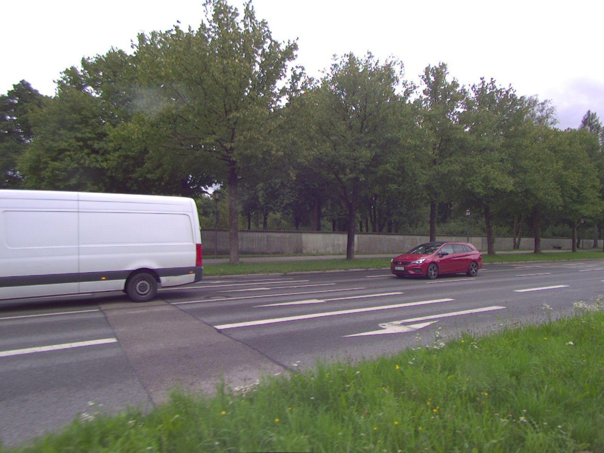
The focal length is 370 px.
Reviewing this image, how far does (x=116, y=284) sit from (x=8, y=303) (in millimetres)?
2092

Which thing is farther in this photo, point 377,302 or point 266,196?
point 266,196

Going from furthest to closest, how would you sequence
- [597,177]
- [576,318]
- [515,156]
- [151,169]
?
1. [597,177]
2. [515,156]
3. [151,169]
4. [576,318]

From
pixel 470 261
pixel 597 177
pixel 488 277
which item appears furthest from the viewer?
pixel 597 177

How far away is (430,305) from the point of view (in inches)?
325

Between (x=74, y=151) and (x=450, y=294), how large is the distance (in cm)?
2090

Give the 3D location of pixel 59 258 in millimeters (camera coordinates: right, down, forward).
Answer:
(-5394, 690, 7976)

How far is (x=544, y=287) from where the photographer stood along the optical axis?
457 inches

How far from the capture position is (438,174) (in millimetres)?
26082

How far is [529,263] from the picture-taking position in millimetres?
24243

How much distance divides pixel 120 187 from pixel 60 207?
63.3ft

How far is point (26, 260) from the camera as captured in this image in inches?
300

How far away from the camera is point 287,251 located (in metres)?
28.2

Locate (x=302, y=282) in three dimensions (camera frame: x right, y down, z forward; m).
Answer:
(0.02, 1.86, 12.70)

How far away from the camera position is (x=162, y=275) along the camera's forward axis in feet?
30.8

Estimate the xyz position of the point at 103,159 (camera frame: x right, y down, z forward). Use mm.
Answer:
(-11795, -3825, 21484)

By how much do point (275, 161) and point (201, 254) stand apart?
8.59m

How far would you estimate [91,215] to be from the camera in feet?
27.7

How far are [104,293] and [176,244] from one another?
1993 mm

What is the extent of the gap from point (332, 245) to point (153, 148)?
22910 mm

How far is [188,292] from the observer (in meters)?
9.90

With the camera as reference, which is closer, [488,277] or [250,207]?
[488,277]
